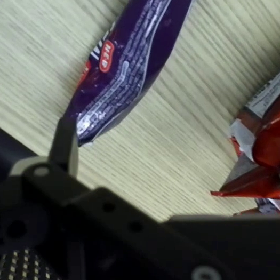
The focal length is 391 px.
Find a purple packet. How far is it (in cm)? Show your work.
Position in the image: (138, 43)
Edges: (113, 25), (166, 61)
Span in the image = √((166 − 113)² + (61 − 25)²) = 64 px
True span ≈ 3.4 cm
Distance = focal length × true span / span in the image = 391 × 3.4 / 64 = 20.8 cm
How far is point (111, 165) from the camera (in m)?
0.281
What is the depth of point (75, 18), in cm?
22.3
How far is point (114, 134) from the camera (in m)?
0.267
